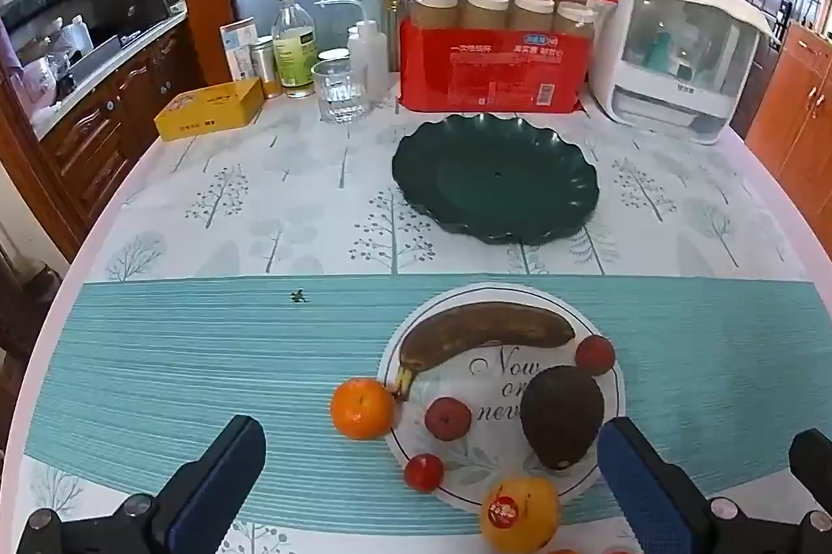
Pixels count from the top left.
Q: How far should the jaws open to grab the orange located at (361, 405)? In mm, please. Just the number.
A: 45
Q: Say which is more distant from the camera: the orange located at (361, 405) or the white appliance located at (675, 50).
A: white appliance
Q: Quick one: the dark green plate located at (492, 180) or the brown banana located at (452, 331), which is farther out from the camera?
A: dark green plate
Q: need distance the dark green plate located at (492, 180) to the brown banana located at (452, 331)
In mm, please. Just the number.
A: 227
